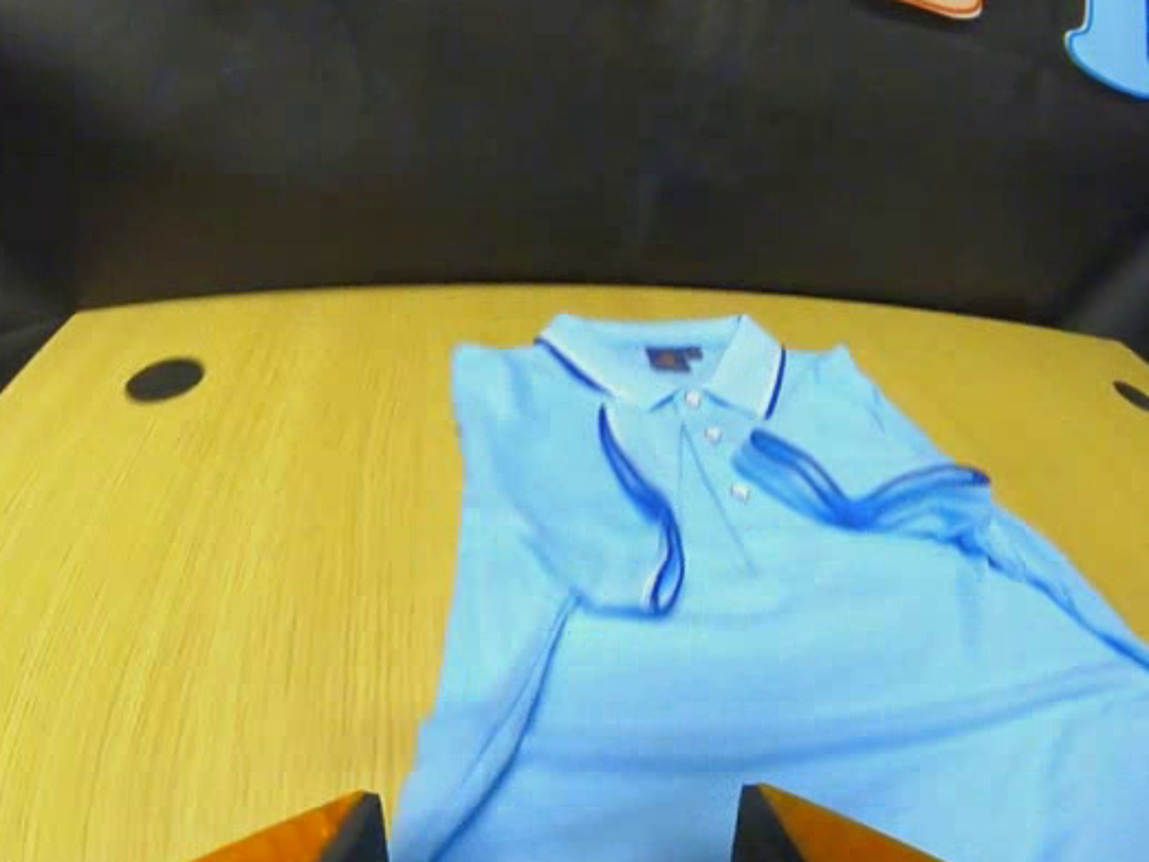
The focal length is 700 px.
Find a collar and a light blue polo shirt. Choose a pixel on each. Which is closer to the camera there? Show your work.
Collar: pixel (593, 346), depth: about 41.0 cm
Light blue polo shirt: pixel (758, 603), depth: about 27.3 cm
Depths: 27.3 < 41.0
Answer: light blue polo shirt
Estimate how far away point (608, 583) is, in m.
0.274
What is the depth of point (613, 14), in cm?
33.7
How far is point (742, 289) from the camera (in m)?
0.518
